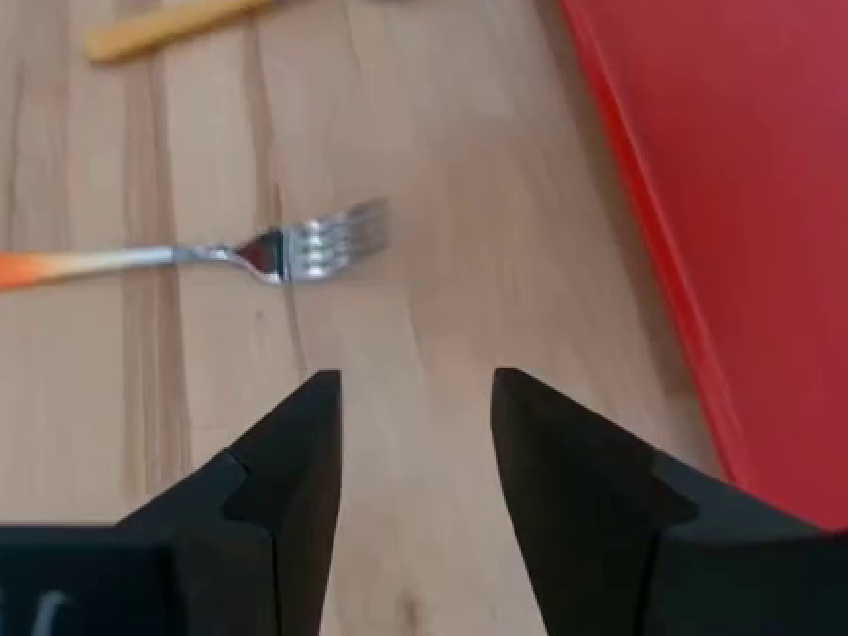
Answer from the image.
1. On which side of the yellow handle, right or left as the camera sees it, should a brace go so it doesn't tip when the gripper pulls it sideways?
right
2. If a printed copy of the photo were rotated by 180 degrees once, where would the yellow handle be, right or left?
right
